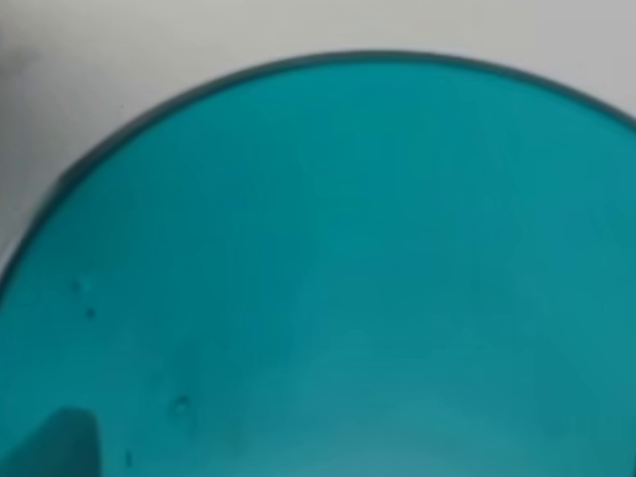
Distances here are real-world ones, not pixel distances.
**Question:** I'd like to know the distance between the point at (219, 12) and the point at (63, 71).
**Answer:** ~4.3 cm

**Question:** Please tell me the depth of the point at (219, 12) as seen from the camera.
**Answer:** ~24.7 cm

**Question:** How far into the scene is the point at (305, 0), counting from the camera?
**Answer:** ~25.3 cm

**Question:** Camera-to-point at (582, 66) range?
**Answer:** ~25.4 cm

